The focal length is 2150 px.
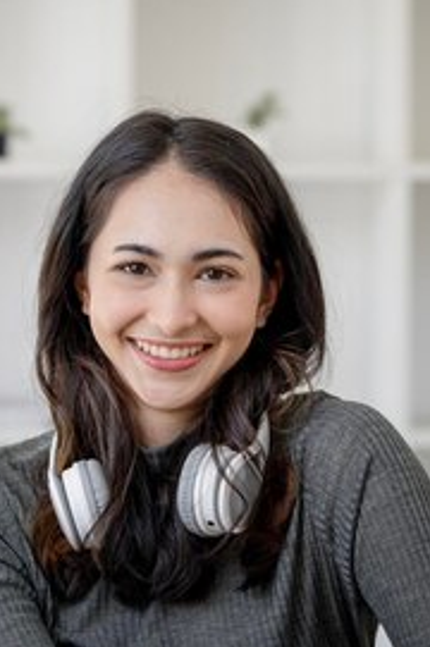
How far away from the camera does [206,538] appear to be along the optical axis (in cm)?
210

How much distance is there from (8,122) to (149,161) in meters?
1.84

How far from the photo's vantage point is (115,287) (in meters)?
2.11

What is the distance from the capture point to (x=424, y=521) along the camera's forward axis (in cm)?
210

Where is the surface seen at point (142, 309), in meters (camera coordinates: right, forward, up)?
(-0.07, 2.10, 0.01)

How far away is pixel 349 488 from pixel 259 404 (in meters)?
0.14

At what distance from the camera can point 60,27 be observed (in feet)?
13.4

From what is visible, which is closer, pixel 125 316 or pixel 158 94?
pixel 125 316

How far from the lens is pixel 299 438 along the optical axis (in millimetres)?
2182

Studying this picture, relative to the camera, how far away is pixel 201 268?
2111 mm

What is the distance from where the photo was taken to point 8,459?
2207 mm

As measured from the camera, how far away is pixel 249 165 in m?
2.18

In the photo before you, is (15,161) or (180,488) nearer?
(180,488)

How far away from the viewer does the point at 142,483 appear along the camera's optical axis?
2.14 meters

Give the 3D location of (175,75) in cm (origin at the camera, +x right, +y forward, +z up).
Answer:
(-8, 410, 48)

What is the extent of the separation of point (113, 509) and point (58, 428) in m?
0.13

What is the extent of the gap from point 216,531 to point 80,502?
5.3 inches

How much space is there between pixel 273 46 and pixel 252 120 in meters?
0.22

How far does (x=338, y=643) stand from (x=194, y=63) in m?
2.10

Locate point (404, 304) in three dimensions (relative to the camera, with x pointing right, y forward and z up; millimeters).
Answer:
(338, 3829, 34)

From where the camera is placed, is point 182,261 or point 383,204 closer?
point 182,261
